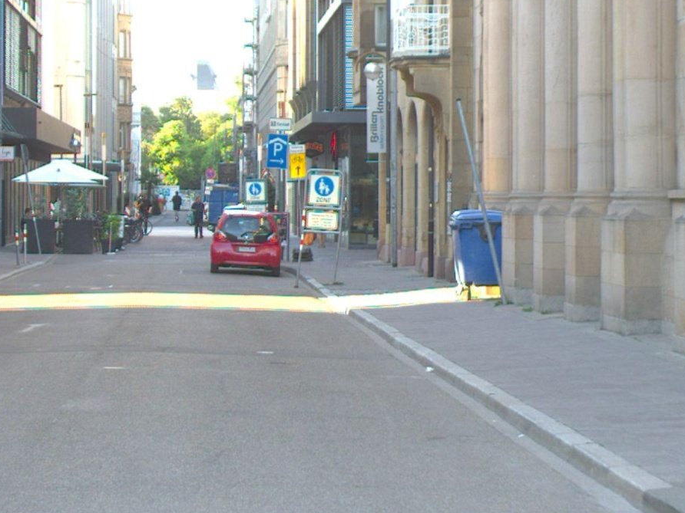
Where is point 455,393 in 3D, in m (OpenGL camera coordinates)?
(0.87, -1.07, -20.55)

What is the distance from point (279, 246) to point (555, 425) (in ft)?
136

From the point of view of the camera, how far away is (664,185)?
28062 millimetres

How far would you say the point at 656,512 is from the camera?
41.7 feet

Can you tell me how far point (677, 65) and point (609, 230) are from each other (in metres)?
3.98

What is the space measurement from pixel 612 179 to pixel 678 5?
13.7 ft

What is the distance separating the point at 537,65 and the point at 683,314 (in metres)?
13.9

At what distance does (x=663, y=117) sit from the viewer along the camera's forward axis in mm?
28120

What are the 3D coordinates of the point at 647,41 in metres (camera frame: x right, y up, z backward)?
(3.33, 2.34, -28.80)

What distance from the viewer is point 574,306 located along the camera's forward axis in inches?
1295

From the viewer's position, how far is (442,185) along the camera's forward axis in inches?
2337

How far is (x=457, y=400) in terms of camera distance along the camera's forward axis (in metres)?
19.7

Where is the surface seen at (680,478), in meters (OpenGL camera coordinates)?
(1.73, -1.13, -13.56)

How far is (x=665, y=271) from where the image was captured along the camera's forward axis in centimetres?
2796

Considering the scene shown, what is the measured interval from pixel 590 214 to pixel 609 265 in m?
3.04

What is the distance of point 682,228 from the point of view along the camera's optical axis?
28.0 meters

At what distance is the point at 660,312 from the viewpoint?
28.0 m
